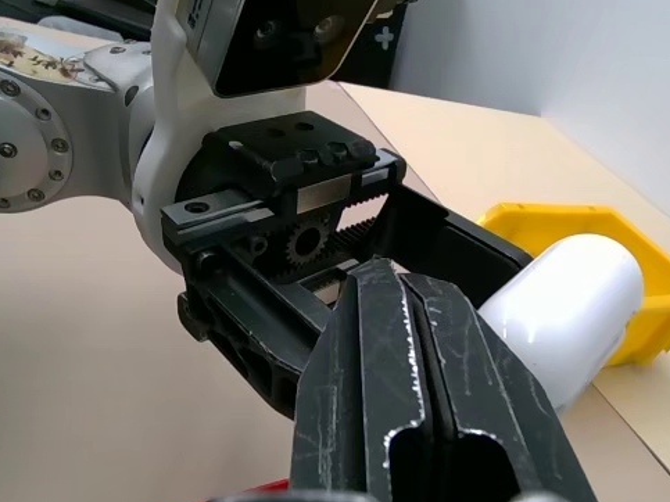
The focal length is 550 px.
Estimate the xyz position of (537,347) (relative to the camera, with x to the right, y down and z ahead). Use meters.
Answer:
(0.031, 0.014, 0.081)

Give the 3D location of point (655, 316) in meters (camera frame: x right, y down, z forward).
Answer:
(0.220, 0.045, 0.366)

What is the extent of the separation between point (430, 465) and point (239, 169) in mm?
102

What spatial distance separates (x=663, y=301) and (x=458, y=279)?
271 mm

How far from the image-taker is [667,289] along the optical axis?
15.95 inches

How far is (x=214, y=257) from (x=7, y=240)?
0.258 metres

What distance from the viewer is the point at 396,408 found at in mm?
60

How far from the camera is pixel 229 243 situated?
0.431ft

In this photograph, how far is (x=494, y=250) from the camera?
149 millimetres

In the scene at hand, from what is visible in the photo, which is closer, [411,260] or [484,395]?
[484,395]

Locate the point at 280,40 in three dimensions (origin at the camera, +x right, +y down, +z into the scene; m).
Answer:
(-0.013, -0.050, 0.130)

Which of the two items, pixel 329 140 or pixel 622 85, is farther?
pixel 622 85

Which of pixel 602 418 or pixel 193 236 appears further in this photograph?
pixel 602 418

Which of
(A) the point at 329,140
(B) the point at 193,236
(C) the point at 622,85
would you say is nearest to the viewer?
(B) the point at 193,236

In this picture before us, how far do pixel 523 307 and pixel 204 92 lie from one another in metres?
0.102

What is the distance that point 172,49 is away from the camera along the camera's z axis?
0.440ft

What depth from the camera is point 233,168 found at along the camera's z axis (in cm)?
14.6

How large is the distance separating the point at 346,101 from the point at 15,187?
1.818ft

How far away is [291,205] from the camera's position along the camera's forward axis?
0.142 meters

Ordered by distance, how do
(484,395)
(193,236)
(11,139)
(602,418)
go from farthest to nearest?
(602,418) > (11,139) > (193,236) > (484,395)

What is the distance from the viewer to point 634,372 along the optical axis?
414 mm

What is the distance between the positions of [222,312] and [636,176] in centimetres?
77.1

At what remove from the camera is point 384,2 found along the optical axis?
16.5cm
